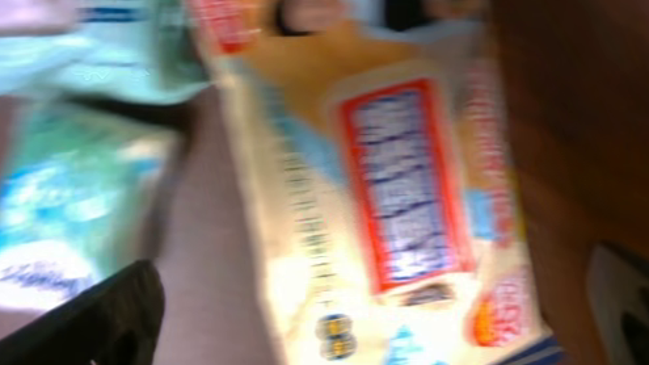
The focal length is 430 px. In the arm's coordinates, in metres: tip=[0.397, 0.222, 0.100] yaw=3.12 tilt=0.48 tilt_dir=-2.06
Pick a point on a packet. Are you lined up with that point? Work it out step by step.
Packet: at (67, 217)
Spot straight below the gripper: (324, 228)
Gap right in the picture ~ -0.088 m
Gap up in the picture ~ 0.006 m
Picture right, in the arm's axes = (cos(yaw), sin(yaw)) = (cos(3.12), sin(3.12)) = (-1.000, 0.022)
Picture up, in the arm's axes = (-sin(yaw), cos(yaw)) = (-0.022, -1.000)
Move = gap right * picture right + gap up * picture up = -0.088 * (-1.000, 0.022) + 0.006 * (-0.022, -1.000) = (0.088, -0.008) m
Target = tip + move = (0.397, 0.222) + (0.088, -0.008) = (0.485, 0.214) m
Distance to move = sqrt(0.088**2 + (-0.008)**2) = 0.088 m
Lined up (within 0.02 m)? 0.088 >= 0.02, so no
